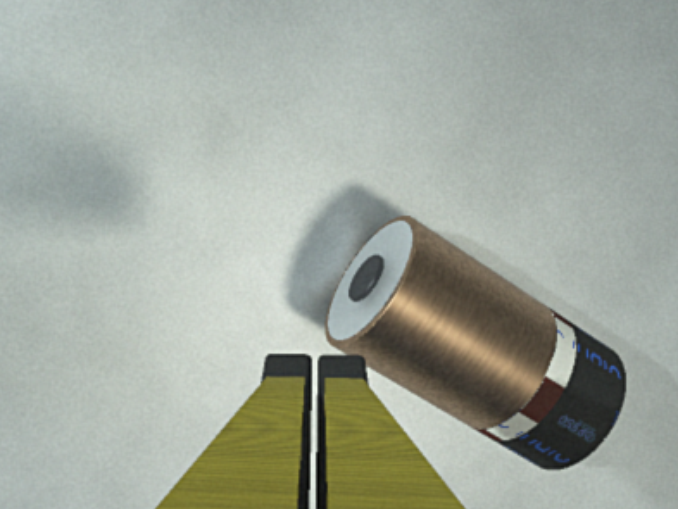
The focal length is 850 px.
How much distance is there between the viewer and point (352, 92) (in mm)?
195

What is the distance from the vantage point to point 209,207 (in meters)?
0.190

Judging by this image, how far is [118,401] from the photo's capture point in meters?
0.190

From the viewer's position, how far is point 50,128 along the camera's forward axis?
17.7 cm

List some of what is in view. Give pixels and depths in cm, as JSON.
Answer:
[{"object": "battery", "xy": [477, 345], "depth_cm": 17.7}]

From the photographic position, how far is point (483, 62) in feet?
0.667

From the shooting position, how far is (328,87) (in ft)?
0.634

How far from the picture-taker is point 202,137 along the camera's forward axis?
0.613ft

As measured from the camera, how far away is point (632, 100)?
21.6cm

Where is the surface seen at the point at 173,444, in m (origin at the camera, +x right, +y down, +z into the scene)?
(-0.038, 0.044, 0.195)
